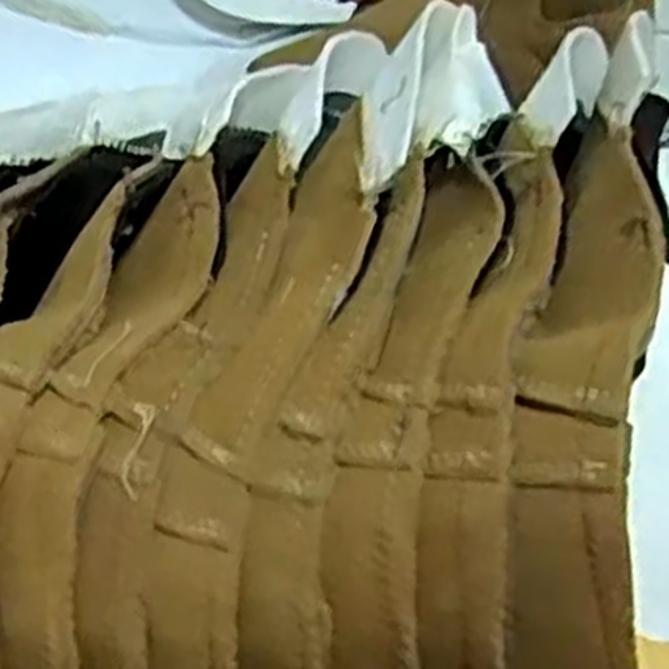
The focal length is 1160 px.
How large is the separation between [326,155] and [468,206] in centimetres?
4.5

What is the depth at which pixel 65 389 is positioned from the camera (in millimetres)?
304

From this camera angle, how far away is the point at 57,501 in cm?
29.3

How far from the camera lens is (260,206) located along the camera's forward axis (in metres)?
0.34

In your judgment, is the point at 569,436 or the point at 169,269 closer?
the point at 569,436

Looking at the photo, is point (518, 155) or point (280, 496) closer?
point (280, 496)

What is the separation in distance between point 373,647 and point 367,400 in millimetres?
61

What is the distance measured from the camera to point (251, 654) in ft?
0.98

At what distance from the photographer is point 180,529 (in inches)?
11.40

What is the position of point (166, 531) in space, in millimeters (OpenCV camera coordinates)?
(-43, 50, 291)

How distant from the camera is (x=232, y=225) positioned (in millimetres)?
348

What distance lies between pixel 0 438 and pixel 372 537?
99 millimetres

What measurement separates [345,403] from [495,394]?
0.04 m

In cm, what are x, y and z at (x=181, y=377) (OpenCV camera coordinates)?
(-4.0, 1.1, 30.3)

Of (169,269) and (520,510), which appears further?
(169,269)

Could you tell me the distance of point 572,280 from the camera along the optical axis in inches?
12.55

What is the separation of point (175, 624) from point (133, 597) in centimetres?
1.3

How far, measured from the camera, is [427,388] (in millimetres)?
292

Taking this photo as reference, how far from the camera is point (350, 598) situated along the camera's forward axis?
0.29m

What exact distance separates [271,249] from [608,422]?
0.11 m

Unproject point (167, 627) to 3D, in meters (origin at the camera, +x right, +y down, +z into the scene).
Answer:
(-0.043, 0.076, 0.297)
